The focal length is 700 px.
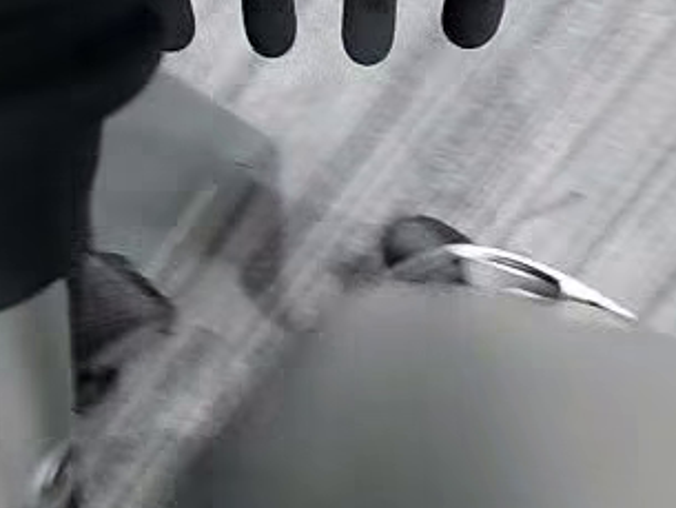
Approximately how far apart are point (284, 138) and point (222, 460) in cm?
48.8

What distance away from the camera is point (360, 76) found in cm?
59.6

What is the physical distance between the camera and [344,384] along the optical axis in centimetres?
14.4

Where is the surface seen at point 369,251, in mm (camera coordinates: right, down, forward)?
(27, -3, 608)

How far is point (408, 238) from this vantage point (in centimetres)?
60.5

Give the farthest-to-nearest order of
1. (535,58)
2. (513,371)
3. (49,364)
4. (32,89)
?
1. (535,58)
2. (513,371)
3. (49,364)
4. (32,89)

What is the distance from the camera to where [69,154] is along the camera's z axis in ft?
0.23

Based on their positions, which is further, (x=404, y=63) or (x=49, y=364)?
(x=404, y=63)

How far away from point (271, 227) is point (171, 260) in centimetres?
9.5

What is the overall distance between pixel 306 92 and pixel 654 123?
0.967 feet

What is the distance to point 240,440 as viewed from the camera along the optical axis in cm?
14.2

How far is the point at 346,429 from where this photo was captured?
108 millimetres

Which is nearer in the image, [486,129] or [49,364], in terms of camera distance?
[49,364]

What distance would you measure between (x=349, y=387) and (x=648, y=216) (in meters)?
0.53

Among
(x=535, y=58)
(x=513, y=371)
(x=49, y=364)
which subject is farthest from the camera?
(x=535, y=58)

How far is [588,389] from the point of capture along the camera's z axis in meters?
0.12

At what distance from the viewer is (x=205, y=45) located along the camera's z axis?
60.2cm

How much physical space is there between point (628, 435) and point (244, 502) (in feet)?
0.22

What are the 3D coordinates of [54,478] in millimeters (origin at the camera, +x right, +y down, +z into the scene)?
(-49, 39, 122)

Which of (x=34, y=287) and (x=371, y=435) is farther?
(x=371, y=435)

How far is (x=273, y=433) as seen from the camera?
0.462ft

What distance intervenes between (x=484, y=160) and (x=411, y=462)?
0.52 metres

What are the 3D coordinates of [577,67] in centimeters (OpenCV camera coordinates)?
(20.1, -15.8, 58.6)
